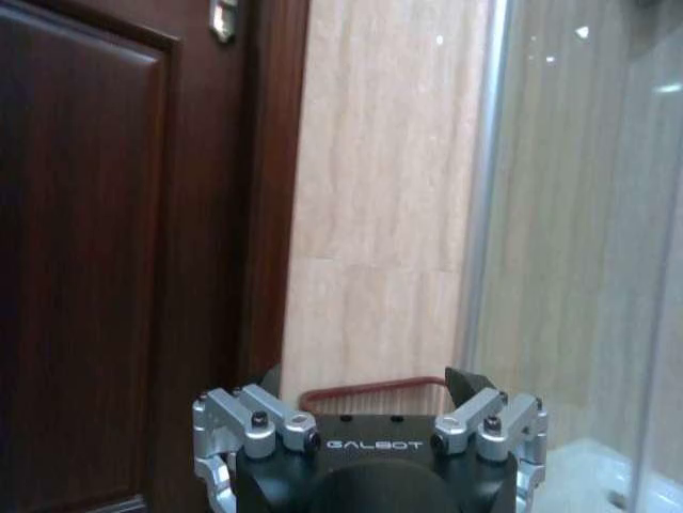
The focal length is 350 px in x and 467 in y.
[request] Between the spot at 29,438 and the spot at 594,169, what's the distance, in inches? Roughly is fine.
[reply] 64 inches
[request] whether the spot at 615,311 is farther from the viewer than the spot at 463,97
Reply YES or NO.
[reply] YES
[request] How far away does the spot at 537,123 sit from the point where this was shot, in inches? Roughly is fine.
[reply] 40 inches
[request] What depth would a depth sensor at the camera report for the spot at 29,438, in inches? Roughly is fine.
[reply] 21 inches
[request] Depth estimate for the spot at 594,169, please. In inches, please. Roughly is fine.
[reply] 50 inches
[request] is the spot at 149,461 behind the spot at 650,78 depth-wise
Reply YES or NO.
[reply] NO
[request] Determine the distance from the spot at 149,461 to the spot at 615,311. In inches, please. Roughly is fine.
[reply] 60 inches
